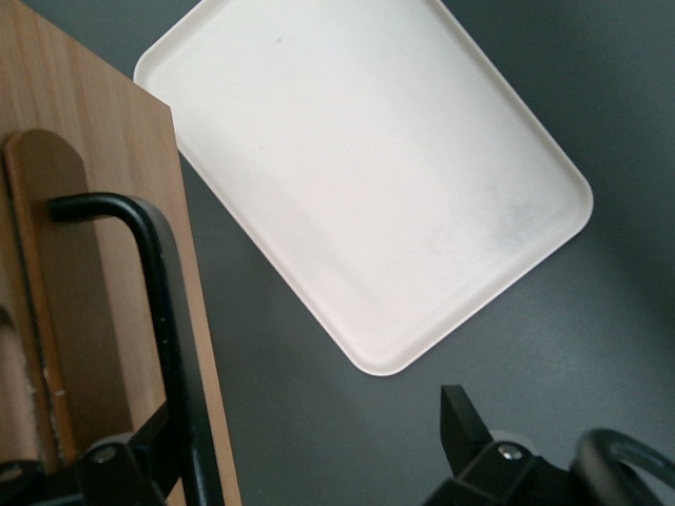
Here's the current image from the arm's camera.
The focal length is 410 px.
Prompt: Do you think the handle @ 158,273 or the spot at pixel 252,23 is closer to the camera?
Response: The handle @ 158,273.

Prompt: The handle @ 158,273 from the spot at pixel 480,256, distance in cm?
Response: Approx. 31.5cm.

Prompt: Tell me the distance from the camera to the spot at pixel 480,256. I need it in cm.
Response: Approx. 37.7cm.

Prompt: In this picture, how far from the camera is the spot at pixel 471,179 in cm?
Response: Approx. 37.4cm.

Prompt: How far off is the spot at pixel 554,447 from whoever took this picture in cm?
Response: Approx. 38.5cm.

